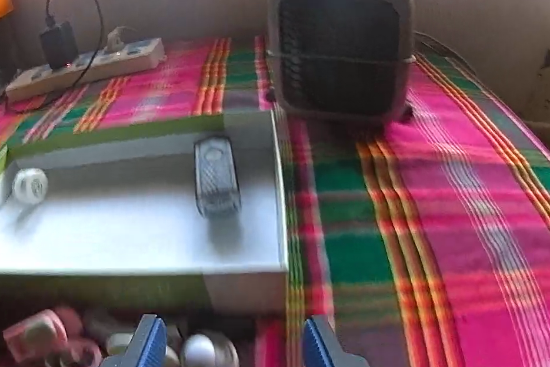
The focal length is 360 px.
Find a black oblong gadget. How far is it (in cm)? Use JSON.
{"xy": [216, 177], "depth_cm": 22.2}
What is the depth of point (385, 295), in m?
0.177
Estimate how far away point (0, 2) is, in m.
0.457
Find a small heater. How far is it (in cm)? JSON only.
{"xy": [342, 45], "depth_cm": 23.7}
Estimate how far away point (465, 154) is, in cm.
25.0
